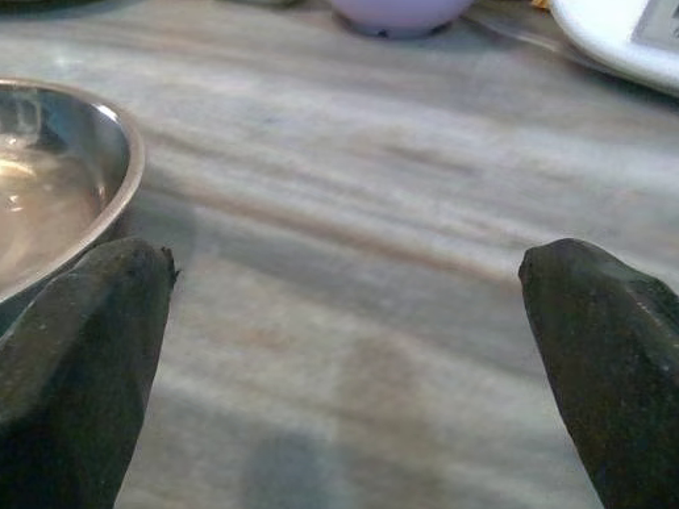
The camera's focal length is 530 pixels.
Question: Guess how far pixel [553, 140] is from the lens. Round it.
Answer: Its depth is about 26 cm.

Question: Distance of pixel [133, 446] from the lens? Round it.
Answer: It's 8 cm away.

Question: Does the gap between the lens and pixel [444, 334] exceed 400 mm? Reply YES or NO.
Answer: NO.

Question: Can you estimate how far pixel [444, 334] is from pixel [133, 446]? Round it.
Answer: Around 10 cm.

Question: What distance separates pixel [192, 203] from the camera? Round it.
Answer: Roughly 20 cm.

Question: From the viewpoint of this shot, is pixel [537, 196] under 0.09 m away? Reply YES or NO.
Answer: NO.

